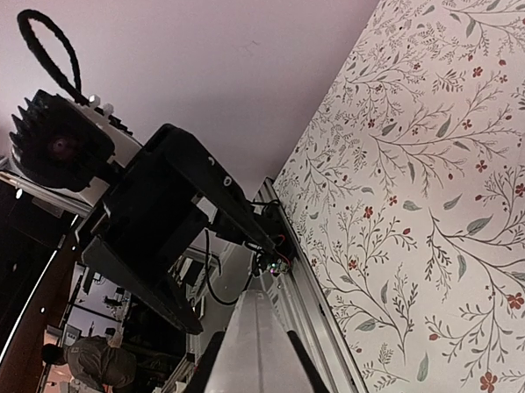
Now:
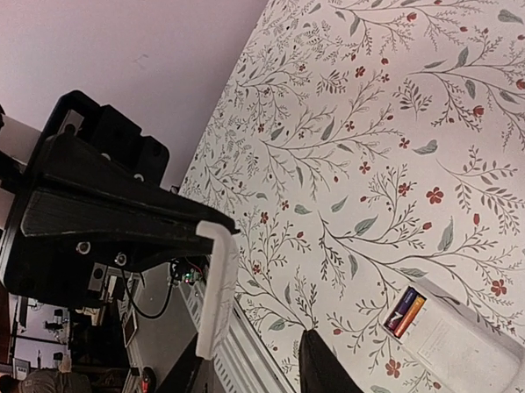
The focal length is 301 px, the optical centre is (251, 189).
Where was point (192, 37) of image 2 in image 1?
[302, 30]
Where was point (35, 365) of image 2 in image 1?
[86, 334]
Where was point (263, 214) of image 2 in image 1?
[368, 208]
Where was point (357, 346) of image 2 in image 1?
[453, 354]
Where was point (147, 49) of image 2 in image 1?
[257, 37]
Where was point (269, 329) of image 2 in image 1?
[356, 329]
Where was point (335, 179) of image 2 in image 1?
[450, 176]
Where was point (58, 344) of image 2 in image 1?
[113, 320]
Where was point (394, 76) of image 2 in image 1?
[512, 77]
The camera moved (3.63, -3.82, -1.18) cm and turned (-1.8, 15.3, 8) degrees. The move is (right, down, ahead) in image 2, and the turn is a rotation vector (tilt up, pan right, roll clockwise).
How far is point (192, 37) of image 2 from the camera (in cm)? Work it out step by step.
In image 1: (302, 30)
Lens distortion: too large to triangulate
Depth by eye ≈ 65.2 cm
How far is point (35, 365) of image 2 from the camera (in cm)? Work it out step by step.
In image 1: (86, 334)
Lens distortion: too large to triangulate
Depth by eye ≈ 237.4 cm
